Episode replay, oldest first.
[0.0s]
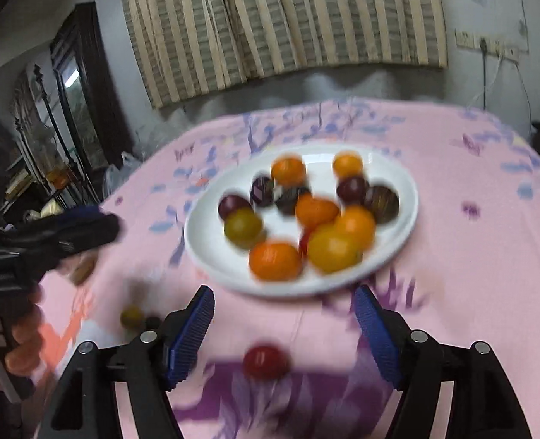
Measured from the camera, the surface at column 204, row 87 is 88.9cm away.
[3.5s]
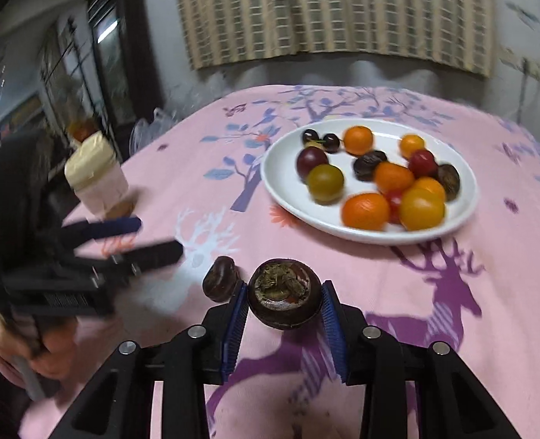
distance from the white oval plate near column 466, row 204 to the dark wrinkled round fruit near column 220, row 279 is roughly 24.0cm
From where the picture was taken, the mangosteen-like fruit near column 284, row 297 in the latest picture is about 10.5cm away.
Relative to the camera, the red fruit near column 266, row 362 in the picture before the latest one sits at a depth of 13.2cm.
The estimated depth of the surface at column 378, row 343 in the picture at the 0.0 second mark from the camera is 7.8cm.
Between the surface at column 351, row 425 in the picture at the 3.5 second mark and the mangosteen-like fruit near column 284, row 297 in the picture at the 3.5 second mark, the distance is 10.2cm.
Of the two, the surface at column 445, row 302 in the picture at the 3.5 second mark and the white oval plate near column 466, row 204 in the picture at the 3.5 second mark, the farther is the white oval plate near column 466, row 204 in the picture at the 3.5 second mark.
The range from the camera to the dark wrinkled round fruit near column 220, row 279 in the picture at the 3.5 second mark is 17.9cm.
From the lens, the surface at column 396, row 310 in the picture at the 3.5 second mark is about 15.0cm away.
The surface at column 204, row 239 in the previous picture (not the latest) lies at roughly 25.2cm from the camera.
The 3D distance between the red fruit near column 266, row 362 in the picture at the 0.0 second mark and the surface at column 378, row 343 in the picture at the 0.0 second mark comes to 8.2cm.
